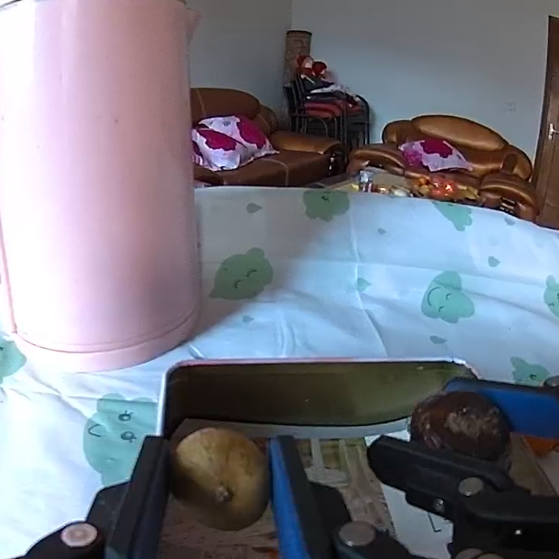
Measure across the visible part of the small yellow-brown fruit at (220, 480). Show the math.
Real span: about 2.7 cm
Opposite edges: (219, 426), (222, 530)
Span in the image = sqrt((222 - 219)^2 + (530 - 426)^2) = 104 px
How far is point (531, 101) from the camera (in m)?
2.900
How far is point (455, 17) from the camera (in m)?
2.920
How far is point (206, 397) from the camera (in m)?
0.216
